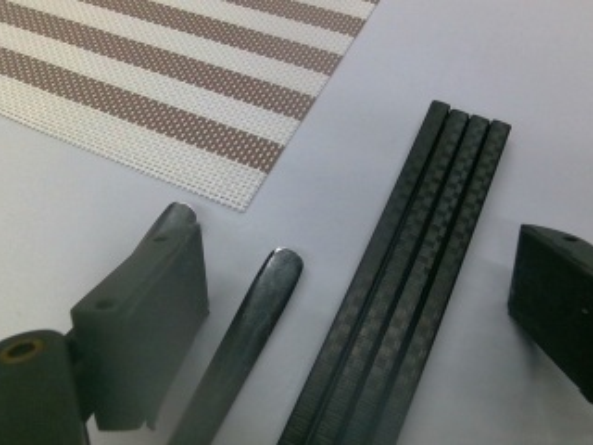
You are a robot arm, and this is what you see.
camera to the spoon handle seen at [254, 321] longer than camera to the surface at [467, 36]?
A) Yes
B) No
B
